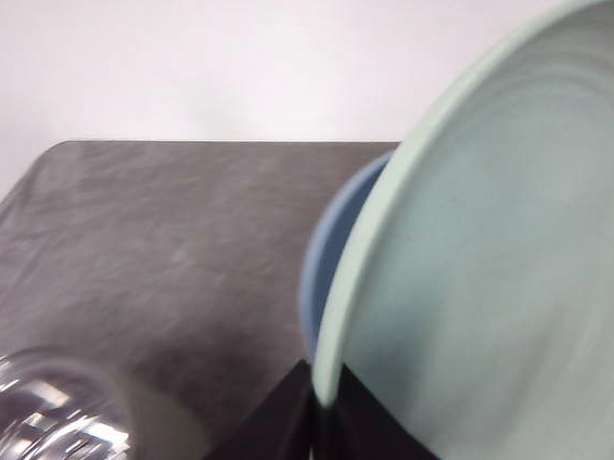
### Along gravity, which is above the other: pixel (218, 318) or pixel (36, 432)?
Pixel (36, 432)

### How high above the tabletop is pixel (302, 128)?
0.7 inches

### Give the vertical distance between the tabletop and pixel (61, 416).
4.0 inches

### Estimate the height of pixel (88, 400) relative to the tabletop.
4.9 inches

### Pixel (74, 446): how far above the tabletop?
2.6 inches

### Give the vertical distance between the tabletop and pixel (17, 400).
5.1 inches

